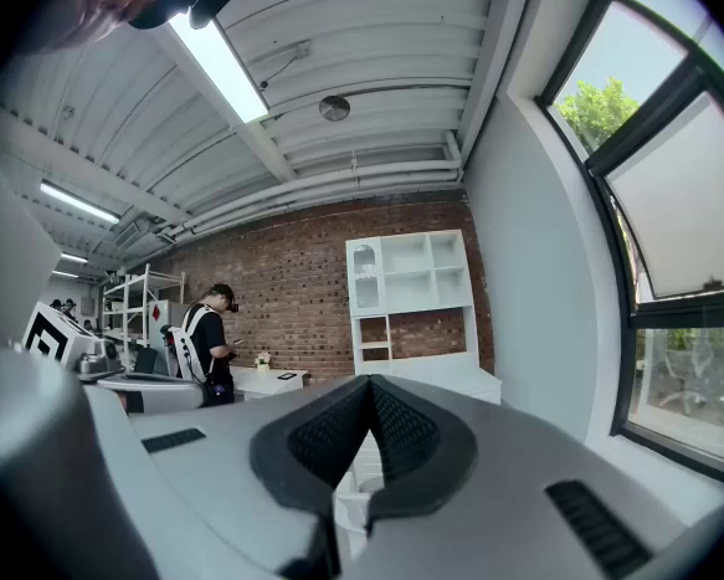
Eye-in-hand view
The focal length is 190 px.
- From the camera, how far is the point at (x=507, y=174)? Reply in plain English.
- Judging by eye, the point at (x=507, y=174) is 1.02 m from the camera.
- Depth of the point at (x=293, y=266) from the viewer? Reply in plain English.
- Measured from the camera, the point at (x=293, y=266) is 2.00 m away.
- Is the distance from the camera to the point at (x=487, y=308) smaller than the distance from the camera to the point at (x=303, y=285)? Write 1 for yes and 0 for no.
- 1
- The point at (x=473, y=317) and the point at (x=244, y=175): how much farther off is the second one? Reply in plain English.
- From the camera, the point at (x=244, y=175) is more distant than the point at (x=473, y=317) by 0.47 m.
